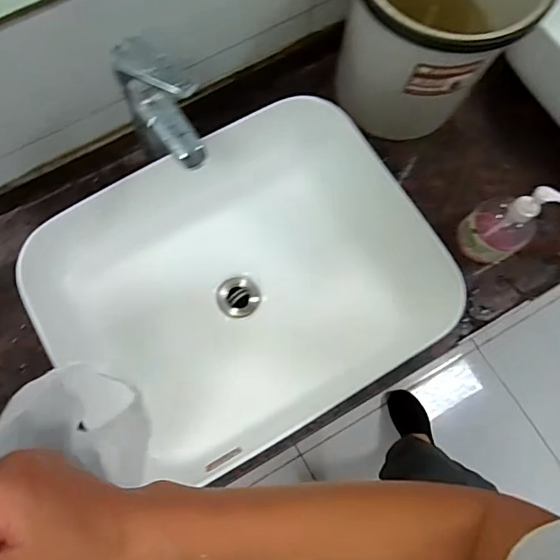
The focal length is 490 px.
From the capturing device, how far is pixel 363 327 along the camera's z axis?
0.676 metres

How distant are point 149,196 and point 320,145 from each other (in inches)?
10.06

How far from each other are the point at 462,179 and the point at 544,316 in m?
0.860

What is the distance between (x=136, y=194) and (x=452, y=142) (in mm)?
535

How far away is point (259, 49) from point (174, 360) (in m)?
0.526

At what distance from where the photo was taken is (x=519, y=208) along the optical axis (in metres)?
0.692

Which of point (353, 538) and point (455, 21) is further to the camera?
point (455, 21)

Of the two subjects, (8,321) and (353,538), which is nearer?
(353,538)

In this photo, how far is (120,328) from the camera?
0.653 m

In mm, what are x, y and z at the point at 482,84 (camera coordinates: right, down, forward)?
(340, -334, 869)

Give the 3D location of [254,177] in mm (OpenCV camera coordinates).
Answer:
(-41, -152, 723)

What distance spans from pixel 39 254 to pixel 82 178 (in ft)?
0.719

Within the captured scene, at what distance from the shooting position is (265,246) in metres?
0.731

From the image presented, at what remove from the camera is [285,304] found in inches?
28.29

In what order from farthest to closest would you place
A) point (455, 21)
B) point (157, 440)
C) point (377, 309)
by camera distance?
point (455, 21)
point (377, 309)
point (157, 440)

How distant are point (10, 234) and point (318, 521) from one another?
0.686 m

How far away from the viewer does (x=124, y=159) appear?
80.3cm

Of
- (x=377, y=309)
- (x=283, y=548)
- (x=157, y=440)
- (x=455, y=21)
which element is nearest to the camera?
(x=283, y=548)

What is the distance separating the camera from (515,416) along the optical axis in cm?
143.9

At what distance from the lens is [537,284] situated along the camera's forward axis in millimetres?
798

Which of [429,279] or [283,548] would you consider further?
[429,279]

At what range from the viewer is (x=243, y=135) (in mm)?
713

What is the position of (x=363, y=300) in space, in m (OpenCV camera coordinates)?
(0.112, 0.029, 0.686)
